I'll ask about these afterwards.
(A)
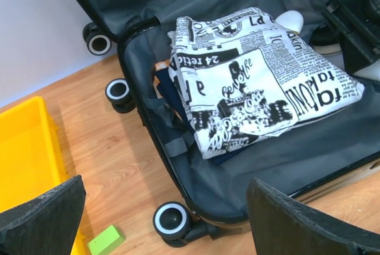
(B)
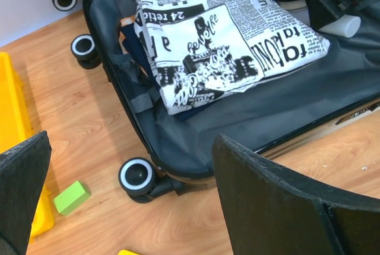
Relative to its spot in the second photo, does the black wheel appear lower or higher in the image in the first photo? lower
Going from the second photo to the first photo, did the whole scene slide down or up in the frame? down
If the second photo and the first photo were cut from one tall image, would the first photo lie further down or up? up
